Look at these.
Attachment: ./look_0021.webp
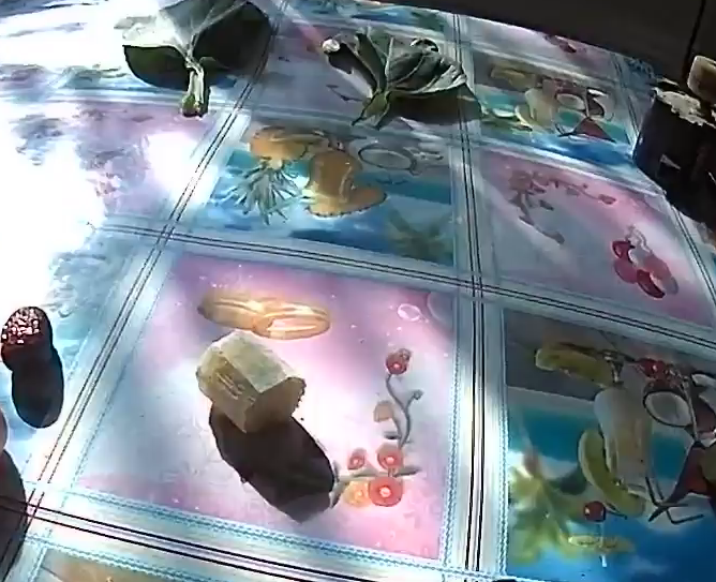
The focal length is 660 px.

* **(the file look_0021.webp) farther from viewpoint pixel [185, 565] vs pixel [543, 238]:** pixel [543, 238]
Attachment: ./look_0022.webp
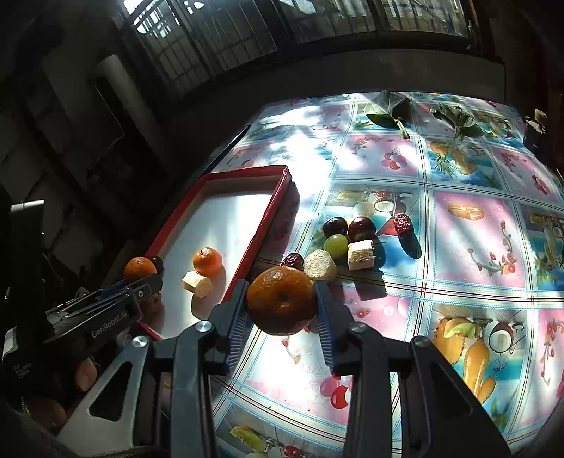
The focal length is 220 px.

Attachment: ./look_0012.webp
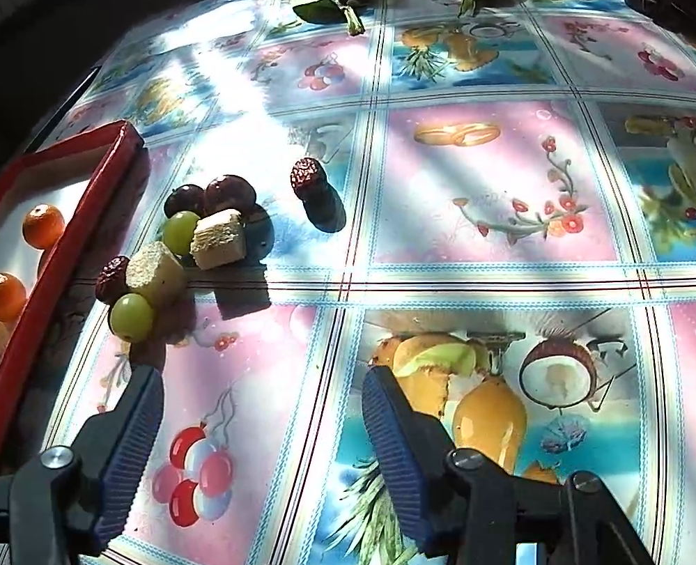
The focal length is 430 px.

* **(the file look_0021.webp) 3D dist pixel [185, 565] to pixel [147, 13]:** 46.6 centimetres
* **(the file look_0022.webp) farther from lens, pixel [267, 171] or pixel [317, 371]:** pixel [267, 171]
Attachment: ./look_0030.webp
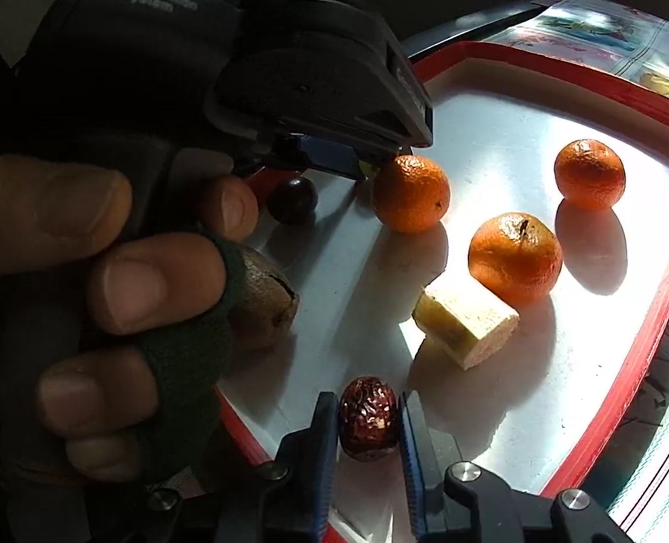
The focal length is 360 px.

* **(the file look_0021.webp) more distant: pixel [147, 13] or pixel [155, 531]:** pixel [147, 13]
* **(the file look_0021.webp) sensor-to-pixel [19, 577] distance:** 16.3 centimetres
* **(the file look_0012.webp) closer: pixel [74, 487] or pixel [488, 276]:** pixel [74, 487]
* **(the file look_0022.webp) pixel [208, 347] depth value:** 6.8 centimetres
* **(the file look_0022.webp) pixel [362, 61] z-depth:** 87.0 centimetres
